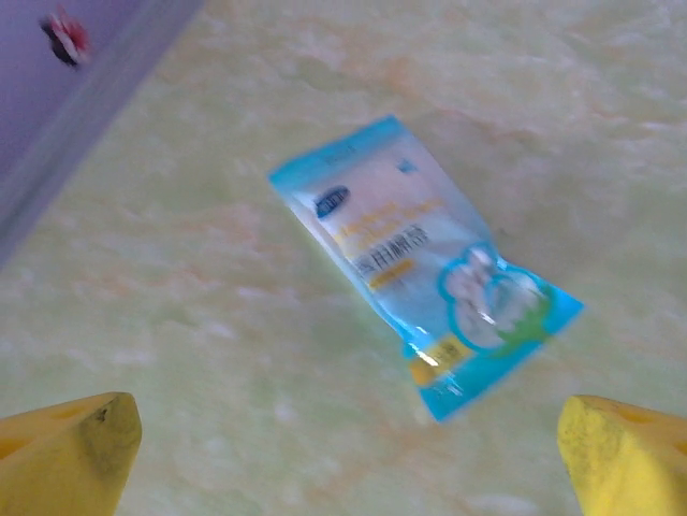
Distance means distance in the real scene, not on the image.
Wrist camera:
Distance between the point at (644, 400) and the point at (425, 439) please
10.9cm
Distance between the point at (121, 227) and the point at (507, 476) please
25.0cm
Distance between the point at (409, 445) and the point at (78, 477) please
15.4cm
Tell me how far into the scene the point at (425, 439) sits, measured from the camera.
20.0cm
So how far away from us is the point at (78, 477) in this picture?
7.6cm
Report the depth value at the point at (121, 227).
25.6cm
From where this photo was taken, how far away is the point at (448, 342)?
19.8cm
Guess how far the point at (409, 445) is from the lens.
19.9cm
